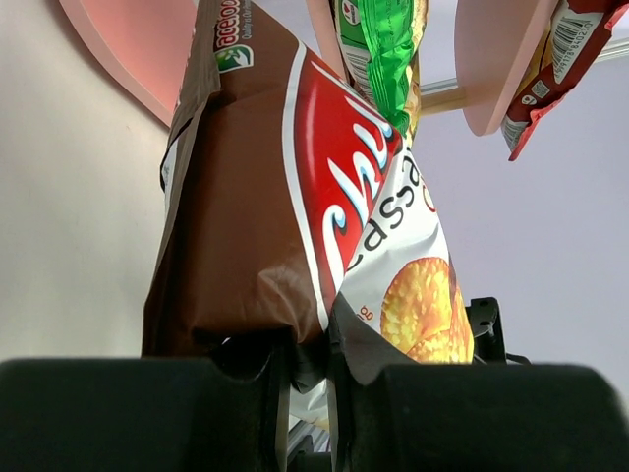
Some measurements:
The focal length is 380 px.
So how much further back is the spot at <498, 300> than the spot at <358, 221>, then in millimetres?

753 mm

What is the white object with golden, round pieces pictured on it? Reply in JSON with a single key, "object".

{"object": "snack bag"}

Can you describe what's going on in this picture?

A dark gripper is holding a brown and red snack bag in front of a white one, with pink shelves and more packages nearby.

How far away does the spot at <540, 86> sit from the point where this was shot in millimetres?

373 mm

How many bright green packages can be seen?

There is one bright green package.

